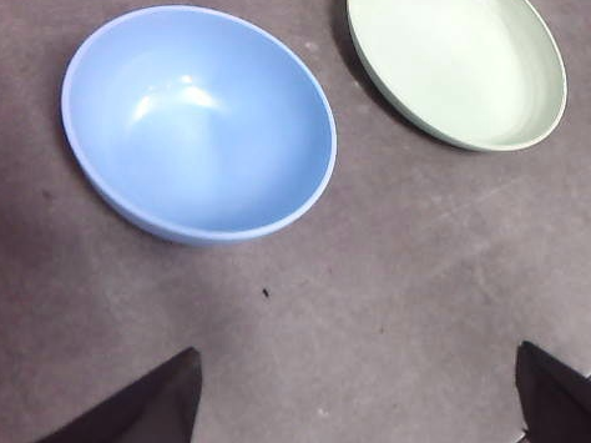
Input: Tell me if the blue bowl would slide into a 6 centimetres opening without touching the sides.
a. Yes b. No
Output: b.
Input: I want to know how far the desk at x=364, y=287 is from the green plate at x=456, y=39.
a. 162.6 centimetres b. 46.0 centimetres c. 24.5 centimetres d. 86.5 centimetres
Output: c.
